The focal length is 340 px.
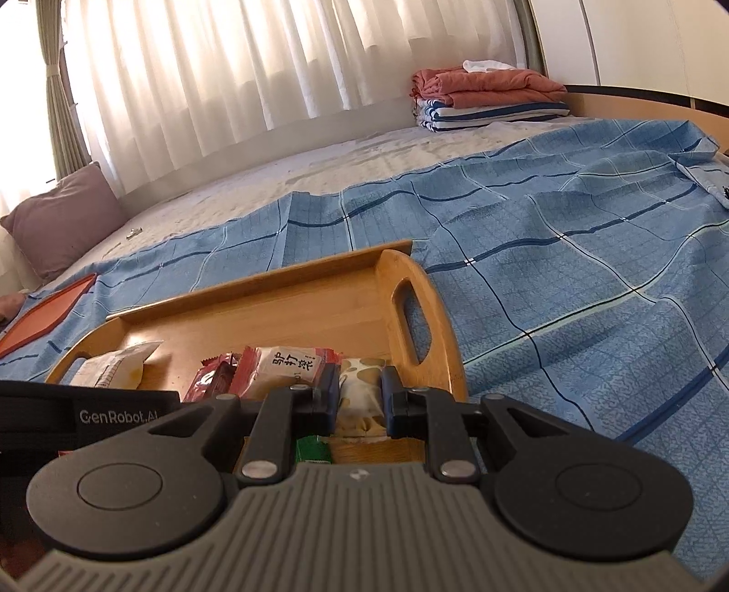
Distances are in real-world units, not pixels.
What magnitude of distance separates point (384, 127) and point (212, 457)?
1548mm

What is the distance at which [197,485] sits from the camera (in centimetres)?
4.8

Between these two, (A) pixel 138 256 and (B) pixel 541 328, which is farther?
(A) pixel 138 256

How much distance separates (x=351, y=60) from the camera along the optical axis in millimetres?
1206

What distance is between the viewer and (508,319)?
217 millimetres

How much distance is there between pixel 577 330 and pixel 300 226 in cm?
36.5

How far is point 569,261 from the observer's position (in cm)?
25.3

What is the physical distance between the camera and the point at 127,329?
334mm

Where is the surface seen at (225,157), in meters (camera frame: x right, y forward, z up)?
(-0.624, 1.406, 0.614)

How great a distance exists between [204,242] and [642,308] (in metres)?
0.577

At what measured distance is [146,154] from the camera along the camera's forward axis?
1329 millimetres

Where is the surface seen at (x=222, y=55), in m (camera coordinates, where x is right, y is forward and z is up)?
(-0.607, 1.148, 1.035)

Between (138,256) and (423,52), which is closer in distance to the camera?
(138,256)

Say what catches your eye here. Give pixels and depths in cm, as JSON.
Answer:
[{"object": "spotted packet", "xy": [360, 396], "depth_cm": 13.0}]

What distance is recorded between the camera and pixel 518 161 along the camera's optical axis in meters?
0.525

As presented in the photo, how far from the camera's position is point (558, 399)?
0.152m

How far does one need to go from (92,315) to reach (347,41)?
4.543 ft

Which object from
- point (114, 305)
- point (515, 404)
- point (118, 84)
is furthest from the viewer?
point (118, 84)
